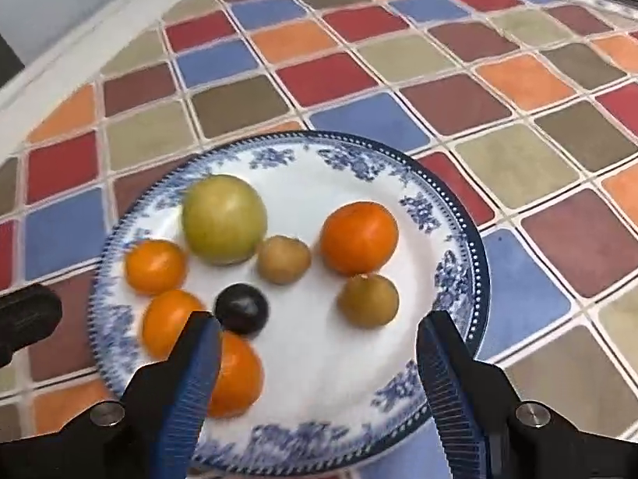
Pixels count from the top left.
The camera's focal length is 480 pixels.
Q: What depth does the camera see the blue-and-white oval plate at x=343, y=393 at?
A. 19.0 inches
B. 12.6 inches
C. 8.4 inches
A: C. 8.4 inches
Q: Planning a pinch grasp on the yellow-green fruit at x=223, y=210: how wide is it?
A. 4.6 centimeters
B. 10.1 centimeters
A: A. 4.6 centimeters
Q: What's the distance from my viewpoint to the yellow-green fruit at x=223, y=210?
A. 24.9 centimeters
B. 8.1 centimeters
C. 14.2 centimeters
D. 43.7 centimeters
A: A. 24.9 centimeters
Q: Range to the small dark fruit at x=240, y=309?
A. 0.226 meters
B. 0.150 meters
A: A. 0.226 meters
